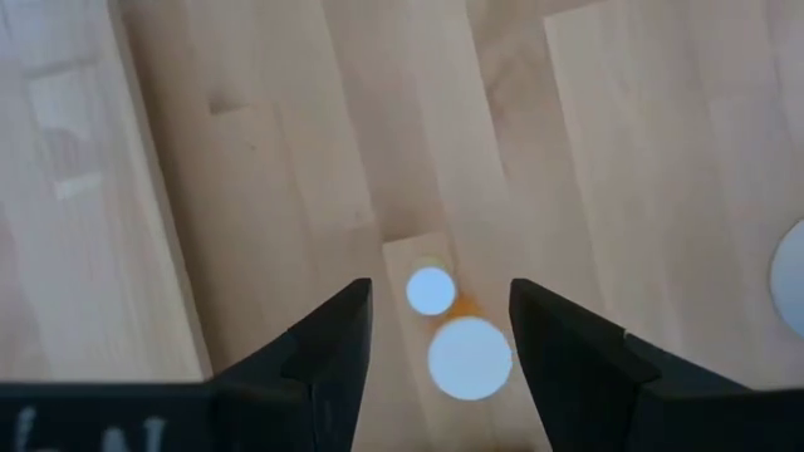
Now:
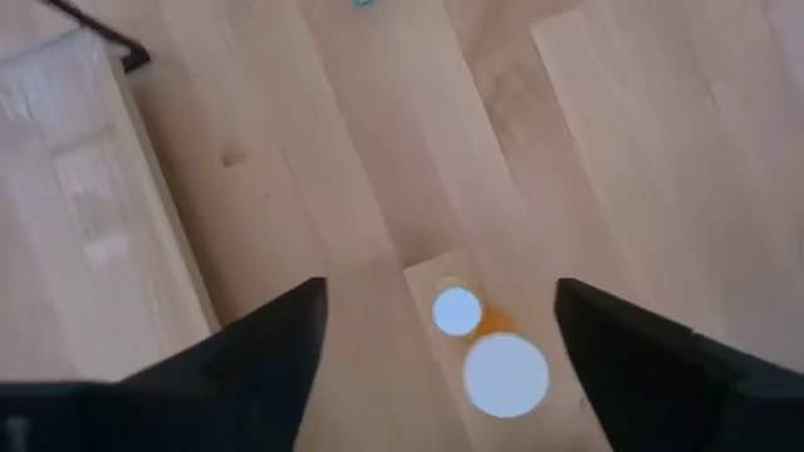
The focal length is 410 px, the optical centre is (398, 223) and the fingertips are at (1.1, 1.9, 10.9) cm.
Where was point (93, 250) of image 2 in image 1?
[63, 191]
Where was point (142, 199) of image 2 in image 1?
[122, 140]
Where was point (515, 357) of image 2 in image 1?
[481, 341]
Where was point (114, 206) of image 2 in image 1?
[92, 148]
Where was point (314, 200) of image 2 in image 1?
[301, 160]
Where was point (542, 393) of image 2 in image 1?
[504, 377]
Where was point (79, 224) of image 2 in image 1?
[51, 162]
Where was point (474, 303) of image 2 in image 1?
[448, 285]
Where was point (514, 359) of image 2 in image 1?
[480, 344]
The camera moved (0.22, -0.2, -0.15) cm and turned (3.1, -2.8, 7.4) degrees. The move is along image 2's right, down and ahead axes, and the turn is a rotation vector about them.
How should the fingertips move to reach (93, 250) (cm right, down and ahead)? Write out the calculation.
In image 1: (63, 191)
Lens distortion: small
Without the rotation = (63, 191) rotated by (-3.1, 2.8, -7.4) degrees = (95, 254)
Shift in y = 254 − 250 = 4 px, too small to triangulate
Estimated depth ≈ 25.8 cm
Right of the camera ≈ -19.5 cm
Down from the camera ≈ 1.7 cm
Offset = (right, down, depth) − fingertips = (-19.5, 1.7, 25.8) − (1.1, 1.9, 10.9) = (-20.6, -0.2, 14.9) cm
Would closing now pinch that exact spot? no
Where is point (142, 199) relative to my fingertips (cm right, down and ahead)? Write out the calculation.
In image 1: (122, 140)
Lens distortion: small
Without the rotation = (122, 140) rotated by (-3.1, 2.8, -7.4) degrees = (145, 198)
Shift in x = 145 − 142 = 3 px, too small to triangulate
Estimated depth ≈ 25.4 cm
Right of the camera ≈ -16.1 cm
Down from the camera ≈ -1.5 cm
Offset = (right, down, depth) − fingertips = (-16.1, -1.5, 25.4) − (1.1, 1.9, 10.9) = (-17.2, -3.4, 14.5) cm
Would closing now pinch that exact spot? no
